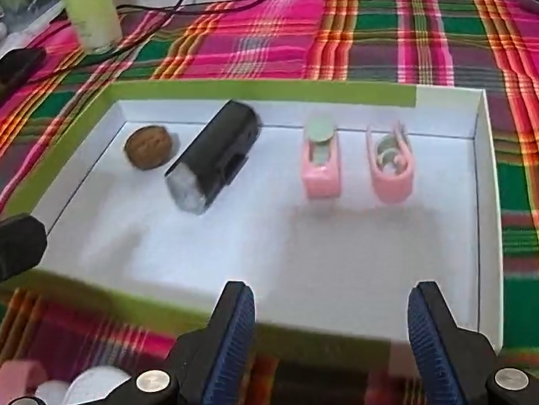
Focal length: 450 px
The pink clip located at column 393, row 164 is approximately 22 mm in width.
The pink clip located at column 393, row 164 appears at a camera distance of 226 mm.
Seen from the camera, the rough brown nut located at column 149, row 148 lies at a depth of 247 mm.
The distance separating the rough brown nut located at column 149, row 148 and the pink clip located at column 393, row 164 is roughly 139 mm.
